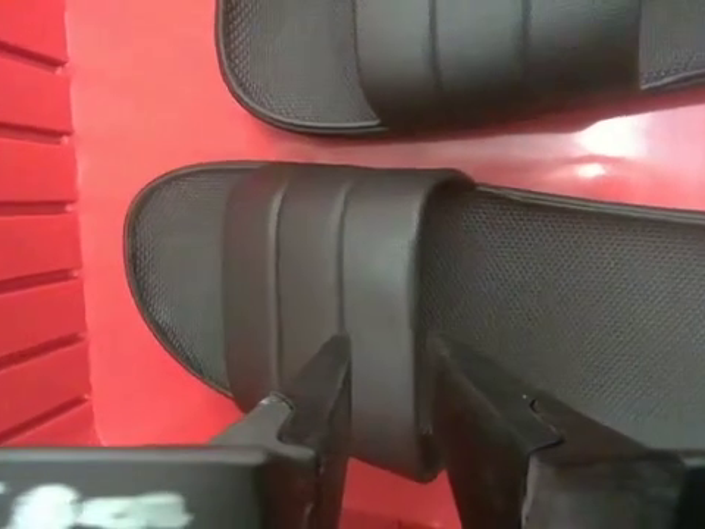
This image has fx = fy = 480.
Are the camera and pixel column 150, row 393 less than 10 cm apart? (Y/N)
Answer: N
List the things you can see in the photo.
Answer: Two dark slide sandals, a red plastic surface with a ridged side, and the dark jaws of a gripper are in view.
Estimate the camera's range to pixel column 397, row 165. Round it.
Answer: Approx. 19 cm
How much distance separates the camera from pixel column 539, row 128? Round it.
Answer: Approx. 18 cm
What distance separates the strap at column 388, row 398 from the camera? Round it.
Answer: Approx. 14 cm
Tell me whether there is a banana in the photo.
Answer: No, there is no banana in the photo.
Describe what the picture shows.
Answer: A gripper's dark jaws are positioned around the strap of a dark slide sandal lying on a red plastic surface, with a second similar sandal partly in view above it.
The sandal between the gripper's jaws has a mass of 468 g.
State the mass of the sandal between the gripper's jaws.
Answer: The sandal between the gripper's jaws has a mass of 468 g.
